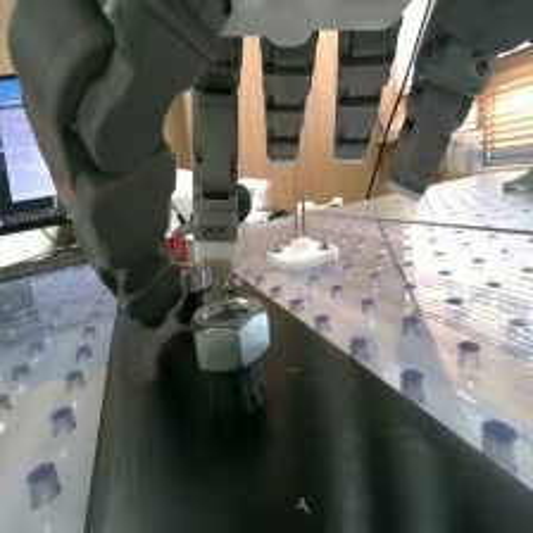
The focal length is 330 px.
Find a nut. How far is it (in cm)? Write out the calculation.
Position in the image: (229, 334)
Edge pixels: (197, 339), (270, 328)
Size in the image = √((270 - 197)² + (339 - 328)²) = 74 px
Actual size ≈ 1.8 cm
Depth = focal length · actual size / size in the image = 330 · 1.8 / 74 = 8.0 cm
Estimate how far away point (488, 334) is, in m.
0.109
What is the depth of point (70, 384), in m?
0.124
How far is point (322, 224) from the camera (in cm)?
35.9
